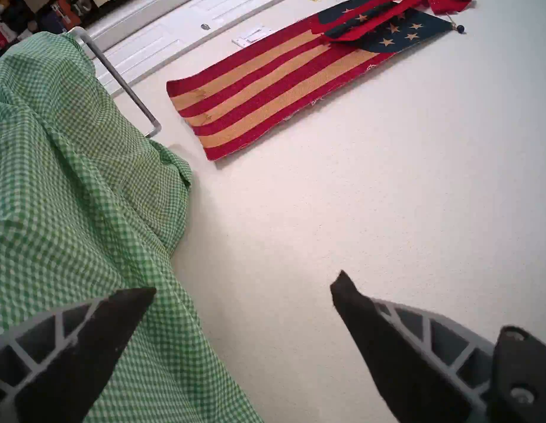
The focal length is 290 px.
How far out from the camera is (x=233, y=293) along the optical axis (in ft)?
1.457

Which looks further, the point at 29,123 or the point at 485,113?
the point at 485,113

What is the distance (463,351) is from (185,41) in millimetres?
1448

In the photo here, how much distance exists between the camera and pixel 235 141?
2.024 ft

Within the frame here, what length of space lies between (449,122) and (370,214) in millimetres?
248

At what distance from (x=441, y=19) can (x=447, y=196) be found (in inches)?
22.50

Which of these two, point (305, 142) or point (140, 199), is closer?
point (140, 199)

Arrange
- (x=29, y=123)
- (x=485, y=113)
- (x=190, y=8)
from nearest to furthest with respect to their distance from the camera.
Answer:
(x=29, y=123), (x=485, y=113), (x=190, y=8)

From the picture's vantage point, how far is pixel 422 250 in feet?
1.358

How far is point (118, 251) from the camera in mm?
266

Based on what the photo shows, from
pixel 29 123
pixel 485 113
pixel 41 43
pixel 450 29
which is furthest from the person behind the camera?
pixel 450 29

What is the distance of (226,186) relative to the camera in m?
0.565

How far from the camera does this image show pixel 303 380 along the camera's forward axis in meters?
0.359

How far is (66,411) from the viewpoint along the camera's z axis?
55 mm

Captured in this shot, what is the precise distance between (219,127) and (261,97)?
0.125 metres

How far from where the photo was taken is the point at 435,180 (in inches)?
18.42

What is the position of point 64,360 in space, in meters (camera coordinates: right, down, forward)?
(-0.048, 0.035, 0.056)

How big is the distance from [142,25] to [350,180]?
5.342ft

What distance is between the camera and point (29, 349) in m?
0.055

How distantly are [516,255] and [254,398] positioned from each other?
409 mm

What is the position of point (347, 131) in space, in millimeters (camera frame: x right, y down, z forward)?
(148, -158, 569)

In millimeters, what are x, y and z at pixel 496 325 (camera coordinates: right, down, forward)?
(287, 143, 336)
